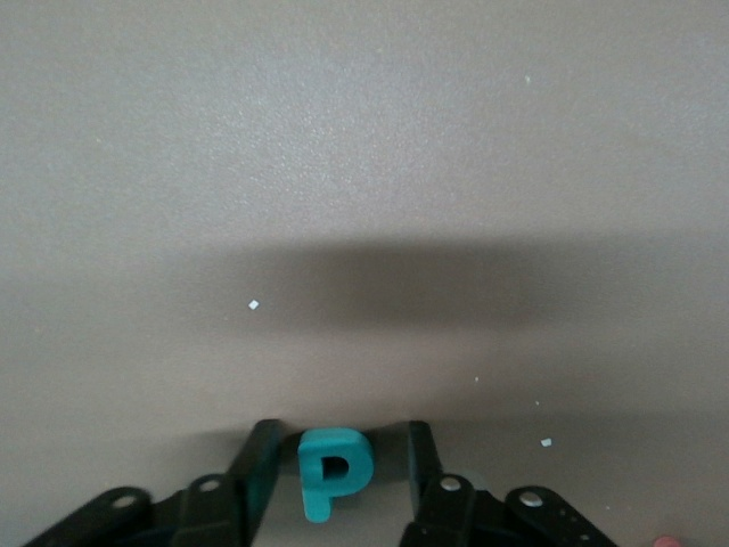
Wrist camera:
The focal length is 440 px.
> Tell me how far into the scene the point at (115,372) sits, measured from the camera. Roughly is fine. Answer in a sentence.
The point at (115,372) sits about 15 cm away.
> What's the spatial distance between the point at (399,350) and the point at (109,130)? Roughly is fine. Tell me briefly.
Best guess: 12 cm.
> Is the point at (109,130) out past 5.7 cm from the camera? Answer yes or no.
yes
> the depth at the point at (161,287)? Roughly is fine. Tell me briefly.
Close to 15 cm.
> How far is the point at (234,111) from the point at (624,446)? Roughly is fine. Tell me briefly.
approx 18 cm
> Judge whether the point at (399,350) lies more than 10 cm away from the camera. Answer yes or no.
yes
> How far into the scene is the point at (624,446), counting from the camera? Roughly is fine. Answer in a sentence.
It's about 16 cm away.
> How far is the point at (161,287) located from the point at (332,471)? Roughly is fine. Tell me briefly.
Close to 9 cm.
